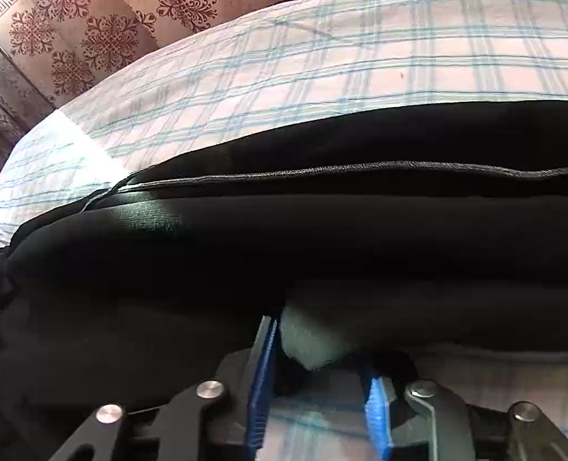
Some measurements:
depth of the black pants at column 431, row 249
Report lengths in centimetres. Number only. Answer: 8.5
depth of the surface at column 241, row 293
Report lengths in centimetres. Number only. Answer: 12.1
depth of the surface at column 514, row 276
Report lengths in centimetres. Number only. Answer: 7.7
depth of the surface at column 292, row 101
Report lengths in centimetres. Number only. Answer: 17.0
depth of the surface at column 504, row 287
Report lengths in centimetres. Number only. Answer: 7.7
depth of the surface at column 250, row 30
Report lengths in centimetres. Number only. Answer: 22.8
Which is at a greater distance from the camera, the surface at column 296, row 100 or the surface at column 335, row 279? Answer: surface at column 296, row 100
How far from the surface at column 241, row 293 is the surface at column 296, row 100? Report lengths in centimetres. Number only. Answer: 10.5
